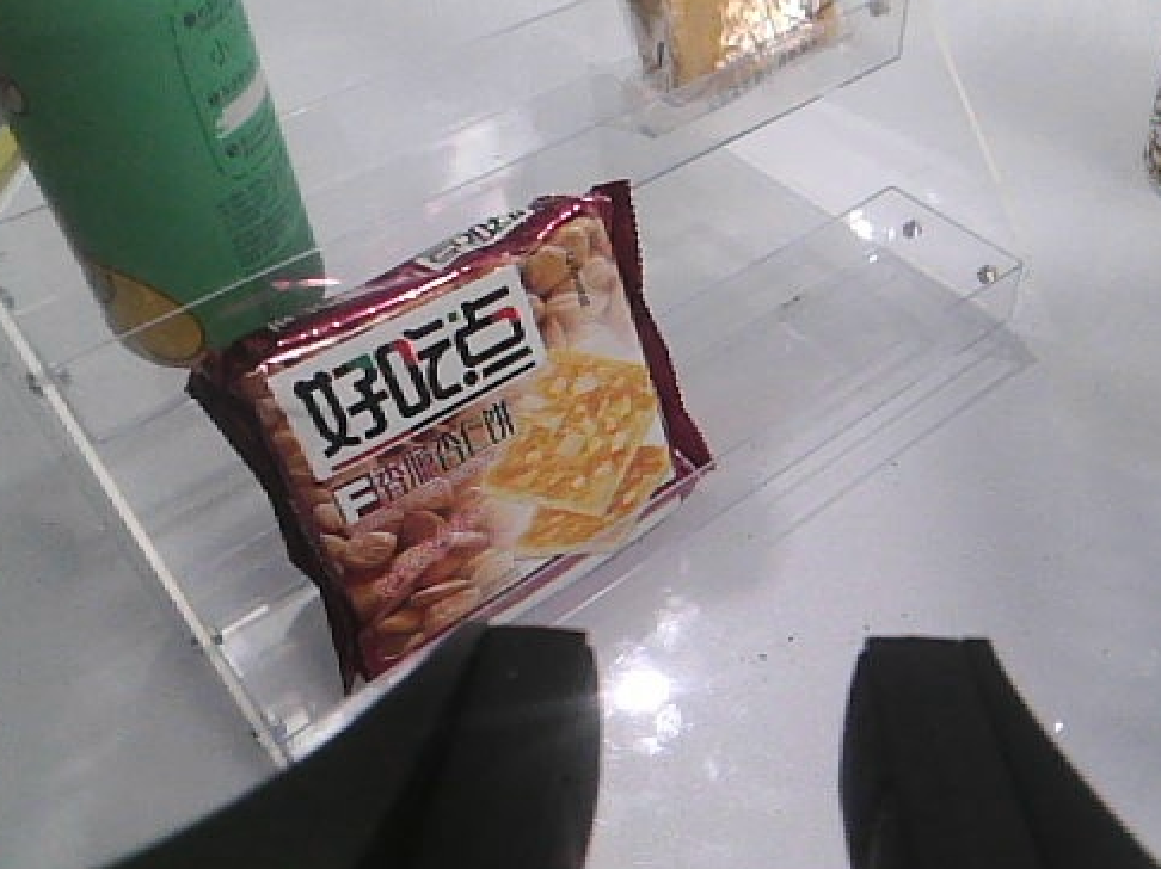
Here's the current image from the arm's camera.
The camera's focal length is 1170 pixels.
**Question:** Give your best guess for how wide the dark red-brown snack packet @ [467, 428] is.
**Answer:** around 135 mm

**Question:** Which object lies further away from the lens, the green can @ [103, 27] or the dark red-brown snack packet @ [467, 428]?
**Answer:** the dark red-brown snack packet

